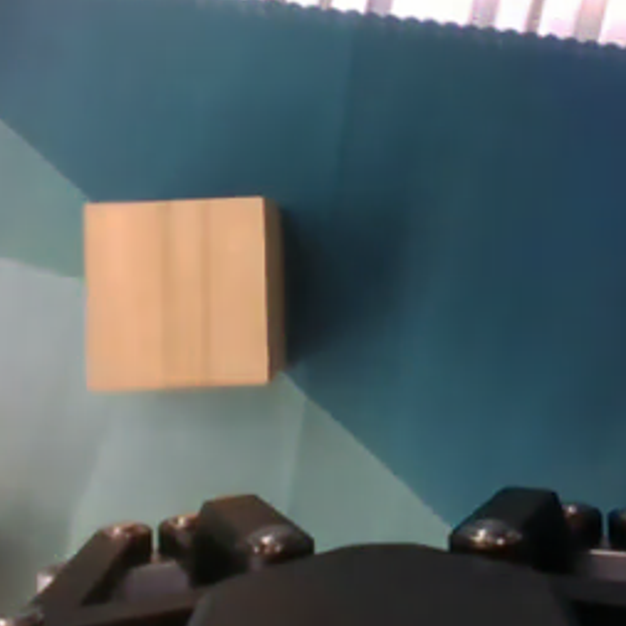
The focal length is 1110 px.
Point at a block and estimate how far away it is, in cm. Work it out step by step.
Location: (181, 256)
Edge pixels: (181, 202), (186, 388)
Size in the image = sqrt((186 - 181)^2 + (388 - 202)^2) = 186 px
True size ≈ 5.8 cm
Distance from the camera = focal length * true size / size in the image = 1110 * 5.8 / 186 = 34.6 cm
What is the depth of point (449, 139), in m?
0.409
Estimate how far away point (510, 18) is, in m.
0.411
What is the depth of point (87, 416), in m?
0.405
